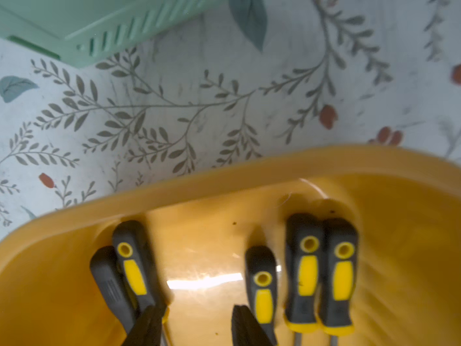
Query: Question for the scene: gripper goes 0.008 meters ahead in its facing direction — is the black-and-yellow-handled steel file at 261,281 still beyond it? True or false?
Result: True
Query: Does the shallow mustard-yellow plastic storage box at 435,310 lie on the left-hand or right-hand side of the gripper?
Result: Looks like right.
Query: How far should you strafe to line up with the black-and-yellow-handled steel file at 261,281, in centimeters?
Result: Probably 3.1 centimeters right.
